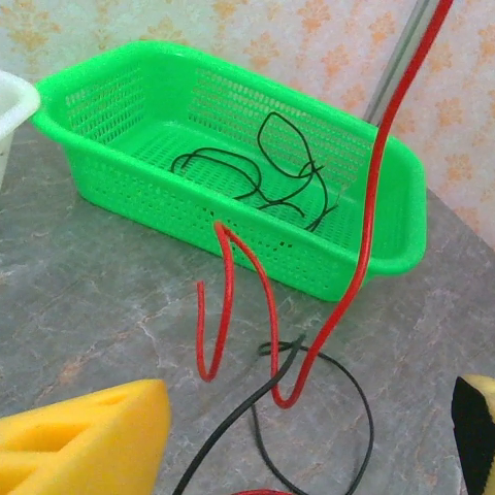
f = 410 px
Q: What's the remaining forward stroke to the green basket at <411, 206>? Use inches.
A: 13.0 in more.
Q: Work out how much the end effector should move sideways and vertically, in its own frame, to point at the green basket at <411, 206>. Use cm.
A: It's 10.7 cm right and 7.3 cm down.
